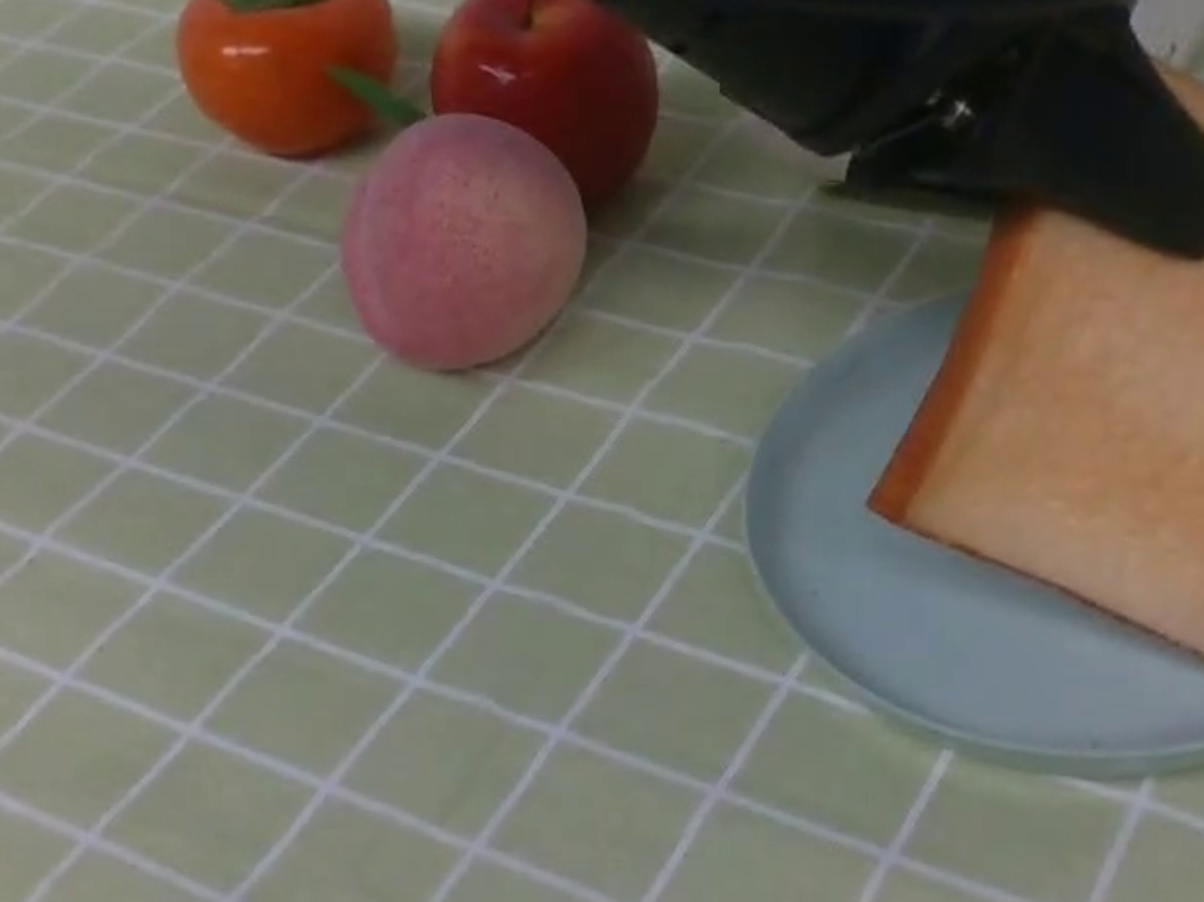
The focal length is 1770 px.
To push the toast located at <1157, 408> away from the peach located at <469, 218>, should I put my hand on the left or right side of the toast located at <1157, 408>, as seen from the camera?
Answer:
left
If the peach located at <469, 218> shifted slightly left in the frame, would the horizontal distance between the peach located at <469, 218> and the toast located at <1157, 408> shrink?
Answer:
no
